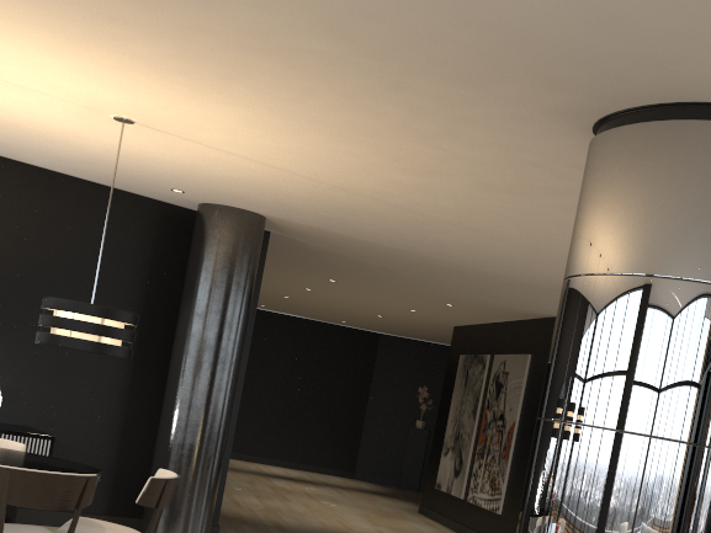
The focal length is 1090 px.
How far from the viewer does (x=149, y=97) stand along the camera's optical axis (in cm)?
570

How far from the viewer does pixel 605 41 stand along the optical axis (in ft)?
12.3

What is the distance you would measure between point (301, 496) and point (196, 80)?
10183 mm

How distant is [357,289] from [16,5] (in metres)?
8.75

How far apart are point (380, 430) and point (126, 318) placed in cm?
1410

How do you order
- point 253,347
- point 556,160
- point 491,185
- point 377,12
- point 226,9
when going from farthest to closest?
point 253,347 > point 491,185 > point 556,160 > point 226,9 > point 377,12

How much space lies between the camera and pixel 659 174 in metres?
4.20

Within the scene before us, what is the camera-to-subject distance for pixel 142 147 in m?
6.99

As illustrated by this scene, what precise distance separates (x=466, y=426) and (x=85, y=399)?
6556 millimetres

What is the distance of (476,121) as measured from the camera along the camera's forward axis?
4994mm

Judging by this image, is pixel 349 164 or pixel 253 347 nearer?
pixel 349 164

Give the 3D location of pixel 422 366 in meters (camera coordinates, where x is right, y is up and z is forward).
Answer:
(1.22, -1.82, 19.86)

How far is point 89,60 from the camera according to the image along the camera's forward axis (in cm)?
522

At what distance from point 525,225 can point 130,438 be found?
3.77 meters

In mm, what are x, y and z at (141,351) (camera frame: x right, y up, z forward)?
(-1755, -695, 8911)

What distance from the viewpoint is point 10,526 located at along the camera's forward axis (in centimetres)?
556

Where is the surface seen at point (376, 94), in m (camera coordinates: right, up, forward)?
(0.09, 0.73, 4.87)

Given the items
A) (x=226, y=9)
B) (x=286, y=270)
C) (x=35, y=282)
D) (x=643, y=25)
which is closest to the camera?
(x=643, y=25)

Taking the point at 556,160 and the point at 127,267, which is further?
the point at 127,267

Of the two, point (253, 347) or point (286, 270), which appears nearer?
point (286, 270)

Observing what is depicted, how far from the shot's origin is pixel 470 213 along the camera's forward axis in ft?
23.4

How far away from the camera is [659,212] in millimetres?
4162

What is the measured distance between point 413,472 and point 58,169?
1222cm
